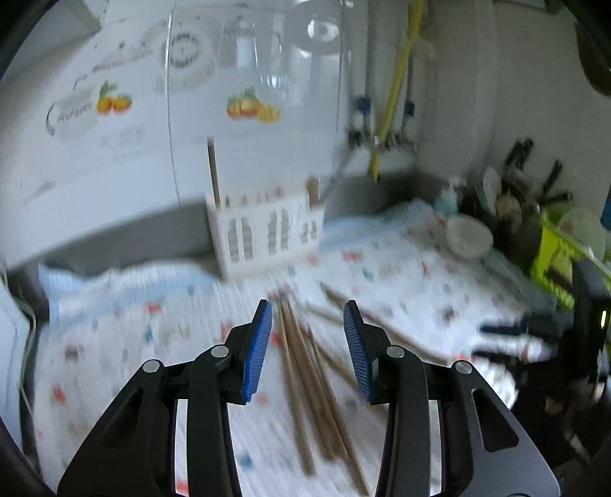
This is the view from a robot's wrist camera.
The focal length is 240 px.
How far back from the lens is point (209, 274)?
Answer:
38.7 cm
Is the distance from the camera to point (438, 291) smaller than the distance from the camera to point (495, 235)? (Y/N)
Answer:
Y
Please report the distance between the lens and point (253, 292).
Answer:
36.3 cm
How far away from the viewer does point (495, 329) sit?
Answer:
19.1 cm
